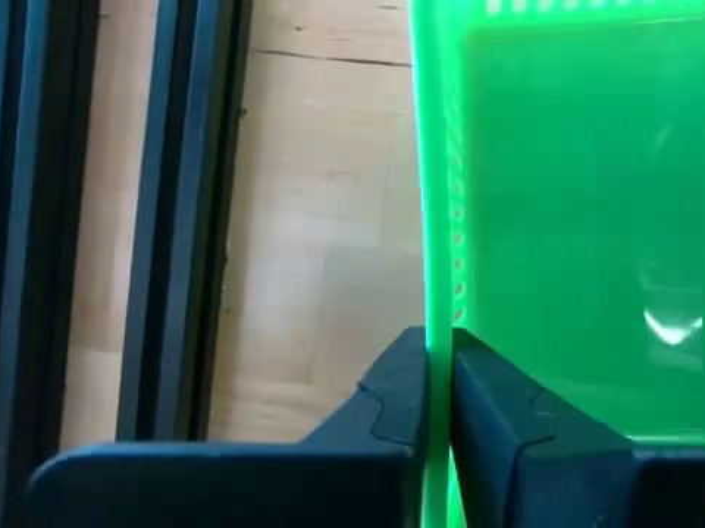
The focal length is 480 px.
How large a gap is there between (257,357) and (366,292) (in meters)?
0.04

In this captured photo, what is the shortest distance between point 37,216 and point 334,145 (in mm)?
101

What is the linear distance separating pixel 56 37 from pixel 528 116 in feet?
0.51

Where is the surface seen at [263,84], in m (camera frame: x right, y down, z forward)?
(-0.029, -0.059, 0.160)

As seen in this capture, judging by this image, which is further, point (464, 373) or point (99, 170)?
point (99, 170)

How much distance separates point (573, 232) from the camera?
14.0 centimetres

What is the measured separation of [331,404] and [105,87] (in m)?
0.13

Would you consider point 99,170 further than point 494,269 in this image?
Yes

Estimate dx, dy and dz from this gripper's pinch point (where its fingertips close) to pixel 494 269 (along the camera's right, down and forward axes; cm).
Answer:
(2.3, -1.8, 3.7)

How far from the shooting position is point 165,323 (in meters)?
0.16

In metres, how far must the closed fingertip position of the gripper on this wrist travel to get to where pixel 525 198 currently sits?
0.06

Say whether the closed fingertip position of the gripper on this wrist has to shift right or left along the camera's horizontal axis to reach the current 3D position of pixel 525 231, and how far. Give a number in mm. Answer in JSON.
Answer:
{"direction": "right", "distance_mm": 32}

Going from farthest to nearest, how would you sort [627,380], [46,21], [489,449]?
[46,21]
[627,380]
[489,449]

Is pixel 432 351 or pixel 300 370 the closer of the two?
pixel 432 351

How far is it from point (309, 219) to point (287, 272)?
0.02 meters

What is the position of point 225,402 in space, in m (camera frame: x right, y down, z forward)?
(-0.043, 0.047, 0.166)

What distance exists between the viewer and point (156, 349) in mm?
164

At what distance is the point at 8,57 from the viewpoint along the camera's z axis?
0.546 ft

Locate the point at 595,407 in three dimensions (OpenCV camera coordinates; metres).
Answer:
(0.076, 0.045, 0.140)

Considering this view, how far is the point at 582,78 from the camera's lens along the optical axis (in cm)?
13.8

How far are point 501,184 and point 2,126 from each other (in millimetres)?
164

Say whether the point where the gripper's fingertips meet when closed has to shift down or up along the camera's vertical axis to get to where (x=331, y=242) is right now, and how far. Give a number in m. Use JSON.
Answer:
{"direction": "up", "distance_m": 0.027}

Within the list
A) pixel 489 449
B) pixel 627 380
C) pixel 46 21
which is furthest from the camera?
pixel 46 21

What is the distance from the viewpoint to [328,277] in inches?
6.21

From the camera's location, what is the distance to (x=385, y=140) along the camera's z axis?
0.500 feet

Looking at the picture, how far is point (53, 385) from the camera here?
176 mm

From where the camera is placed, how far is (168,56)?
0.514 feet
